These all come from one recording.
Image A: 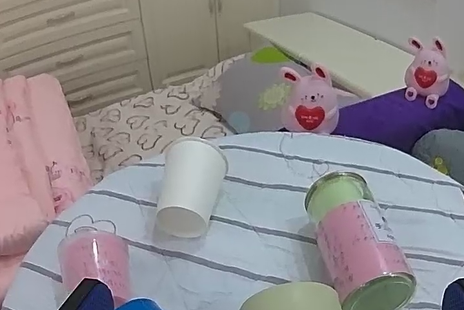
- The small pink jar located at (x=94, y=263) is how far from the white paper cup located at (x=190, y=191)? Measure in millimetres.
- 120 mm
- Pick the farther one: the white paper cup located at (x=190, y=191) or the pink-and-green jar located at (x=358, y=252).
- the white paper cup
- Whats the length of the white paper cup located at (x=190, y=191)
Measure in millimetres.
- 104 mm
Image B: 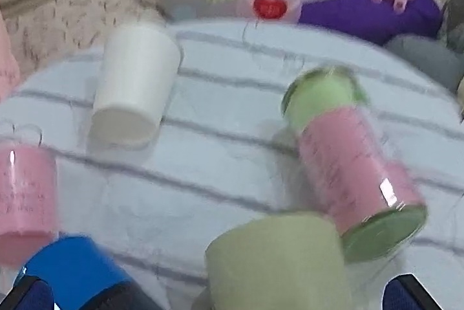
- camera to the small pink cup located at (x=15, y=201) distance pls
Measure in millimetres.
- 226 mm
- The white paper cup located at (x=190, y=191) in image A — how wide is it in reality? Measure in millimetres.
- 61 mm
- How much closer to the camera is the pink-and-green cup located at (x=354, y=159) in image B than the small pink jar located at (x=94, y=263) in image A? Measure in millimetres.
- 64 mm
